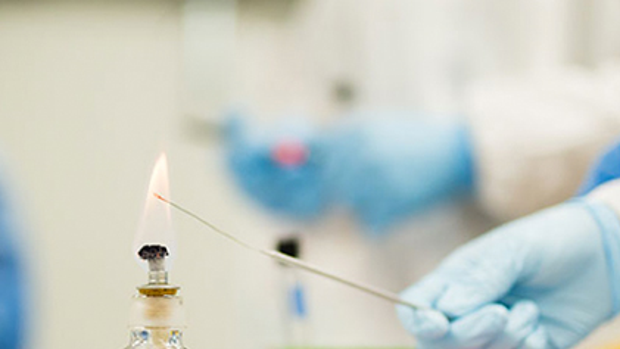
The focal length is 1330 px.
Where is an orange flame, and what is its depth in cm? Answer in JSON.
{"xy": [156, 212], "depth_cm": 61.1}
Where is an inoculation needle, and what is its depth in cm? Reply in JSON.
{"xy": [312, 267], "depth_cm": 65.0}
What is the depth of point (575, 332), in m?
0.86
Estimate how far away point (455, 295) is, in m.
0.81
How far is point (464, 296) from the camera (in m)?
0.80
